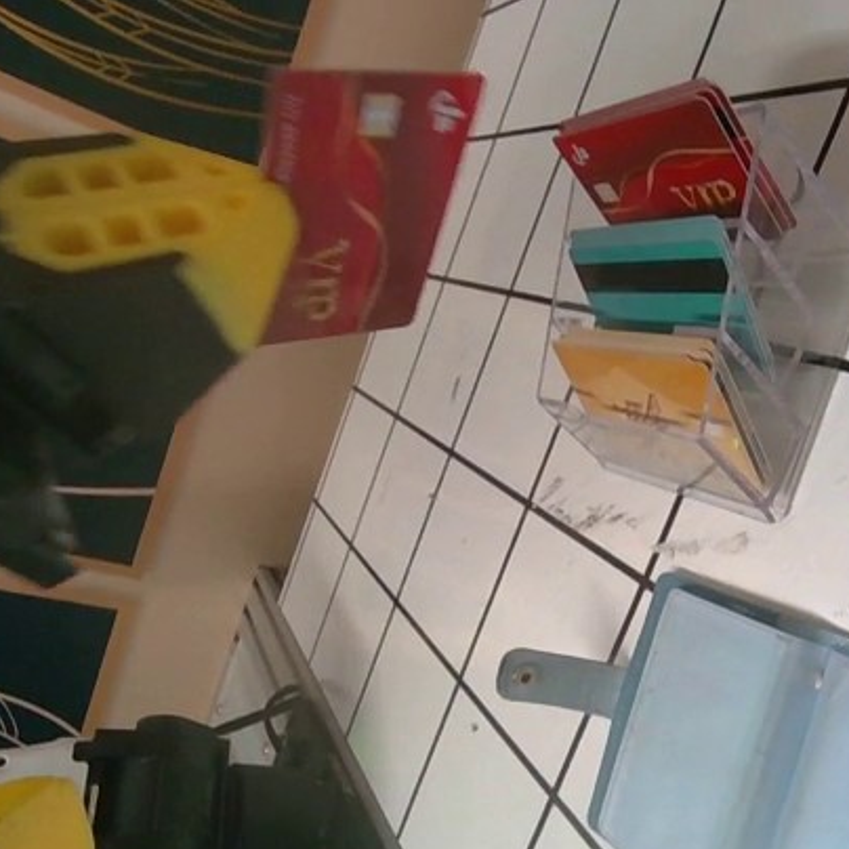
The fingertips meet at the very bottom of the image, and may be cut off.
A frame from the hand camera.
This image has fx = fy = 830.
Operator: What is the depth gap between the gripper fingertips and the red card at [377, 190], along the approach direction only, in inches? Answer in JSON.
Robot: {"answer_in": 6.1}
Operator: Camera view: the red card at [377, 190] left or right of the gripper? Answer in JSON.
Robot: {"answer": "left"}
